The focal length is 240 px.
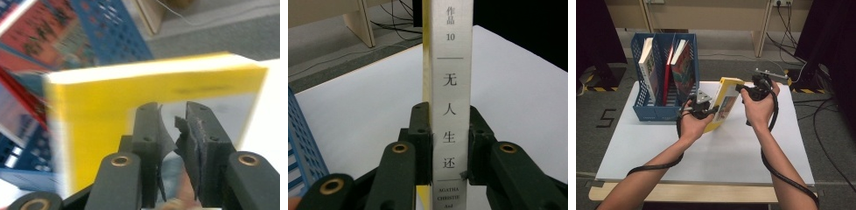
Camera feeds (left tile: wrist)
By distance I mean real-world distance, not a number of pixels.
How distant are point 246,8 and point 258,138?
1507mm

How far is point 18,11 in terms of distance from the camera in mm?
294

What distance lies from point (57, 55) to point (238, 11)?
1.55 metres

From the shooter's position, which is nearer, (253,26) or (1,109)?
(1,109)

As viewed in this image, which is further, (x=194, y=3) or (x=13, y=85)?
(x=194, y=3)

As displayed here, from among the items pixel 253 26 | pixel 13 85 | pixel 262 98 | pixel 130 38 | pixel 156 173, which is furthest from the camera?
pixel 253 26

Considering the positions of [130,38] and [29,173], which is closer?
[29,173]

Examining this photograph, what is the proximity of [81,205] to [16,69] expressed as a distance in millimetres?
266

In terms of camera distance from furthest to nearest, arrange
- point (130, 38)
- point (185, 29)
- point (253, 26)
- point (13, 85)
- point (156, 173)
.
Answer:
point (185, 29) > point (253, 26) > point (130, 38) > point (13, 85) > point (156, 173)

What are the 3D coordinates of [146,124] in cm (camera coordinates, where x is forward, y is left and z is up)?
(9.0, -0.2, -0.7)

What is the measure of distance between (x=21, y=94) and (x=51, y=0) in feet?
0.43

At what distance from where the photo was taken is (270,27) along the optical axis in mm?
1356

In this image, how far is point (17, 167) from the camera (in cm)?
37.9

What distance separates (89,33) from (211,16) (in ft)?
5.13

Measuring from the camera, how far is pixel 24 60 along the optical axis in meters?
0.30

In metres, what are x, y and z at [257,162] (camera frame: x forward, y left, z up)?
(0.068, -0.034, -0.017)

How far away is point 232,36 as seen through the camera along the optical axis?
144.5 cm

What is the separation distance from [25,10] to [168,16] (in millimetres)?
1760

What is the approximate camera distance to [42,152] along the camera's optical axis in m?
0.42

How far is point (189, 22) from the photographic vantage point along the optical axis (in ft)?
5.67

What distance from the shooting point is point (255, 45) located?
4.334ft

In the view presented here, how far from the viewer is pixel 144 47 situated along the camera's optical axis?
0.42 metres

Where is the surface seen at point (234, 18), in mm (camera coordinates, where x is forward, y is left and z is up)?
(1540, -610, 562)
